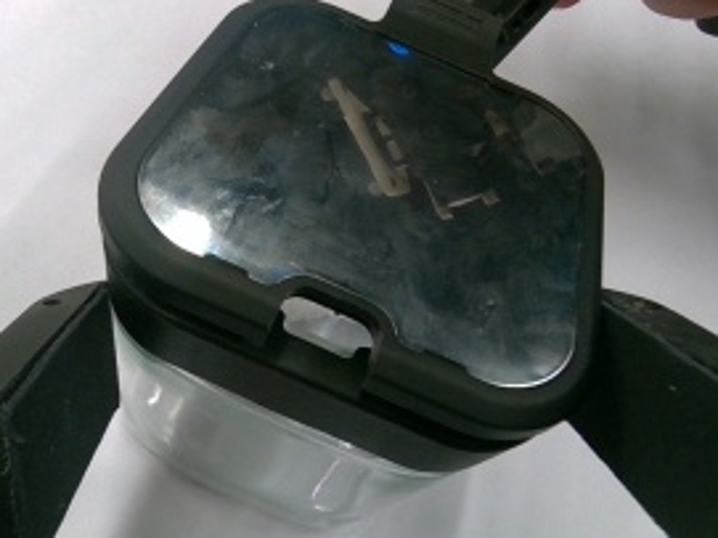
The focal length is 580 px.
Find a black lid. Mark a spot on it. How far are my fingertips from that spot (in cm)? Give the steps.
Where the fingertips would meet: pixel (332, 317), depth: about 11.2 cm
Black lid: pixel (337, 170), depth: about 9.7 cm
Forward = object depth - fingertip depth = 9.7 - 11.2 = -1.5 cm
Right of the fingertips: about 0.0 cm
Down from the fingertips: about -2.5 cm
Total distance = sqrt(forward^2 + right^2 + down^2) = sqrt((-1.5)^2 + 0.0^2 + (-2.5)^2) = 2.9 cm
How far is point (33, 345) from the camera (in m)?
0.079
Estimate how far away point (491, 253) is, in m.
0.094
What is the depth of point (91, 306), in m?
0.092
